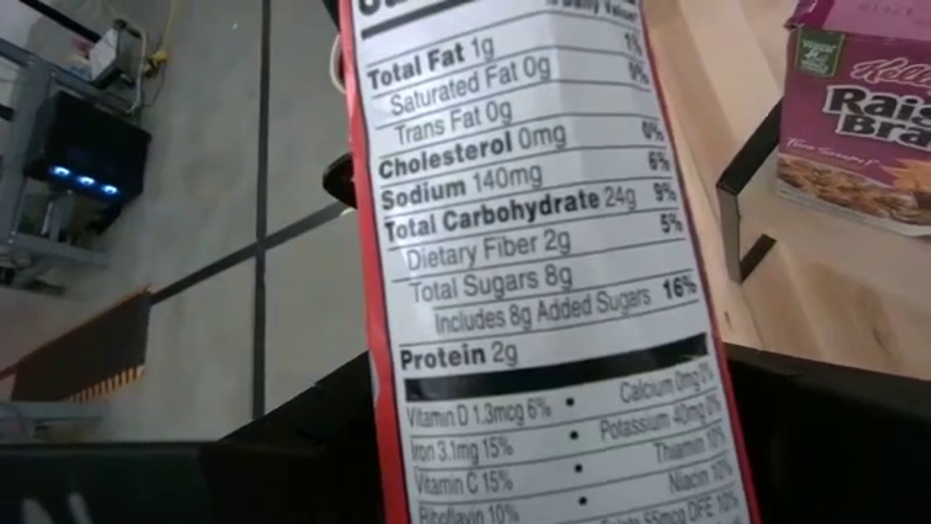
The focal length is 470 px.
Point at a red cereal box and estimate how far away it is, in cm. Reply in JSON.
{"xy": [538, 262], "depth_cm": 6.0}
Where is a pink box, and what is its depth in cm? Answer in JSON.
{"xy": [873, 108], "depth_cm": 14.9}
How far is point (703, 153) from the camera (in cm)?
43.5
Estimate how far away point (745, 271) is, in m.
0.39
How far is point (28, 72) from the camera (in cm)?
248.1
